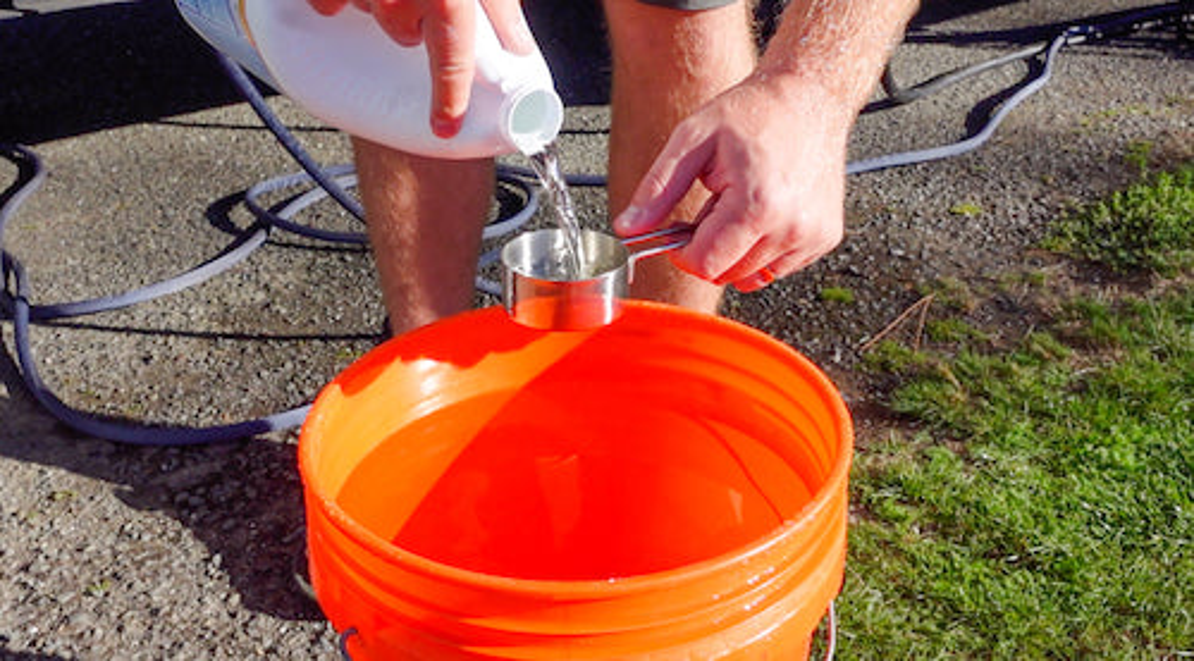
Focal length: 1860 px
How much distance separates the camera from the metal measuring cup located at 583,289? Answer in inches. 39.1 inches
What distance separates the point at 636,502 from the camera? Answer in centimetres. 116.0 centimetres
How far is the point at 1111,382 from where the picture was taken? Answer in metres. 1.570 metres
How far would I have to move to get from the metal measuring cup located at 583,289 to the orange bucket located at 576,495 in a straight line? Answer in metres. 0.213 metres
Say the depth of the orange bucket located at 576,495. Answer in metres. 1.165 metres
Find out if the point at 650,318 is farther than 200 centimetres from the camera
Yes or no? No
